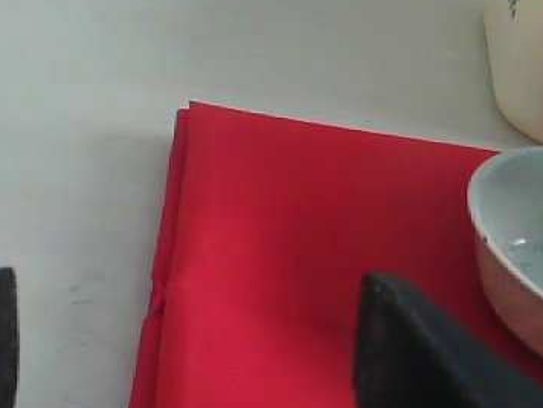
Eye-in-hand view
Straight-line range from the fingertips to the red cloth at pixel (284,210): 261 millimeters.
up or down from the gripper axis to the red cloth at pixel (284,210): Down.
